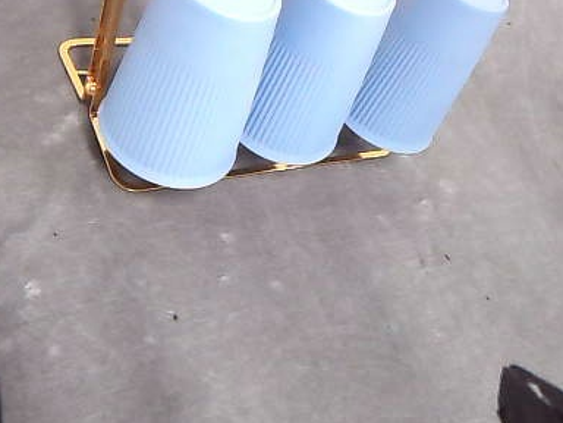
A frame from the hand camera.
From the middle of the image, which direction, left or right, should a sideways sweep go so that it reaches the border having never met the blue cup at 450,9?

Left.

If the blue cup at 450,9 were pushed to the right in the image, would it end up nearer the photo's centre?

No.

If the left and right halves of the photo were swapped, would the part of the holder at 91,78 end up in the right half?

Yes.

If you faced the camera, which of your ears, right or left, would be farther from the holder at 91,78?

Left.

